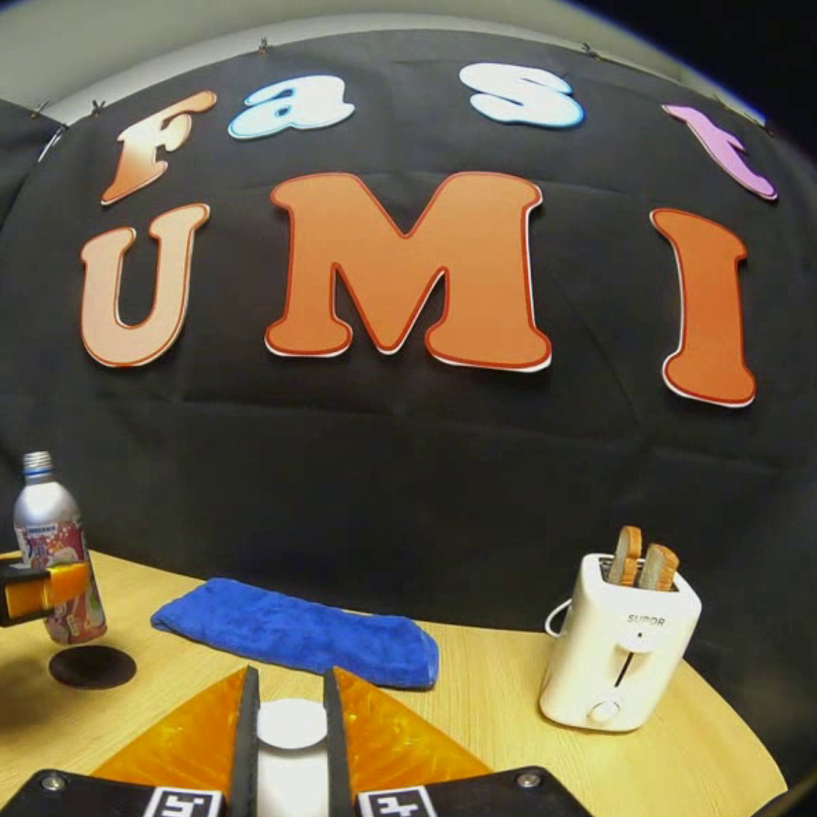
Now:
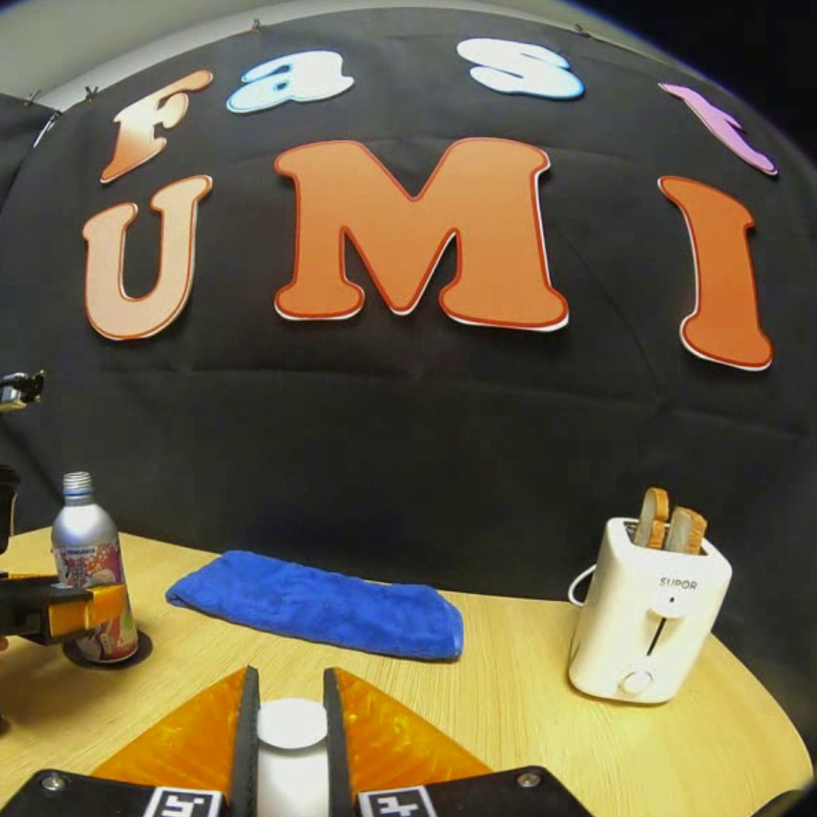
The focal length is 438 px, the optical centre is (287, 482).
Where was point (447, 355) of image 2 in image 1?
[430, 393]
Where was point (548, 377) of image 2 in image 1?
[528, 415]
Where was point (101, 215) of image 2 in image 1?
[99, 238]
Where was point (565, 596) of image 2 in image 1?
[542, 627]
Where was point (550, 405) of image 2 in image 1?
[530, 443]
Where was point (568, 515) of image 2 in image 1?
[545, 550]
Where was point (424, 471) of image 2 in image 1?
[404, 505]
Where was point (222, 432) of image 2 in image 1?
[209, 462]
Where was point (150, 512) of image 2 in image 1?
[137, 537]
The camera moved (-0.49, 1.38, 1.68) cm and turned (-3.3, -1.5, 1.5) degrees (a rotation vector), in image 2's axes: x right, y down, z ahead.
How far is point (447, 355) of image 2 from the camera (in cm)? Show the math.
Match in image 1: (430, 393)
Lens distortion: too large to triangulate
Depth by eye ≈ 46.3 cm
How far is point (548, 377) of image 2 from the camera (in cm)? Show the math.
Match in image 1: (528, 415)
Lens distortion: too large to triangulate
Depth by eye ≈ 41.2 cm
